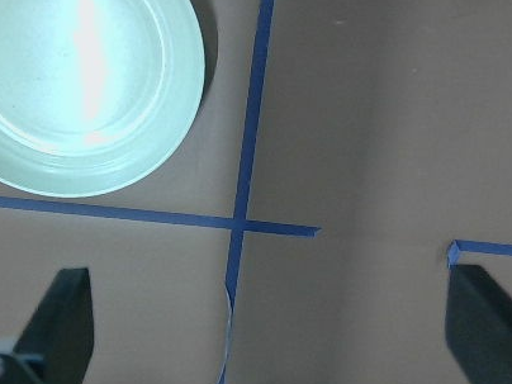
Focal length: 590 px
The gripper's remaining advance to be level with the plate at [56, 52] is 25.6 cm.
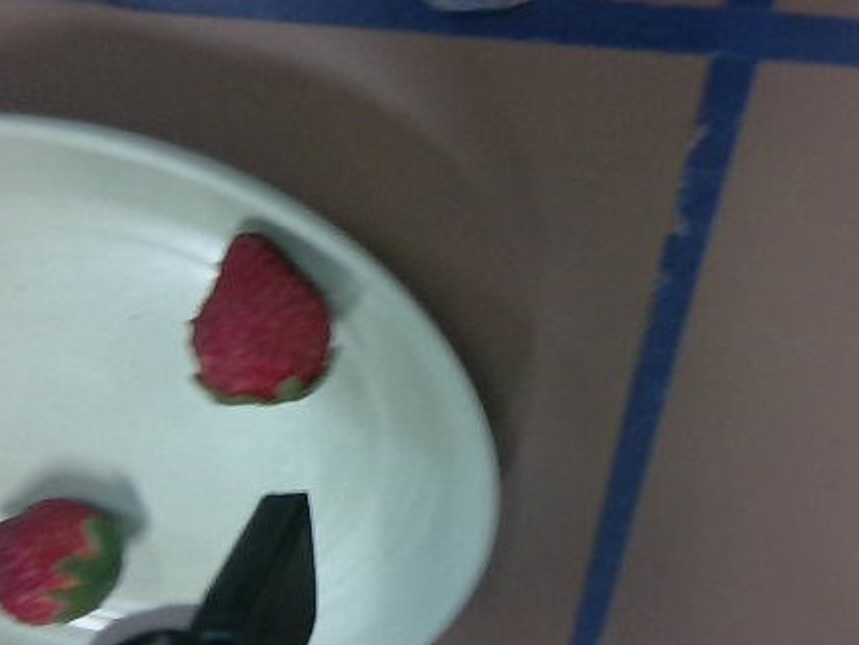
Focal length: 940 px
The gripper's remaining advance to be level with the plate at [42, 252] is 4.0 cm.
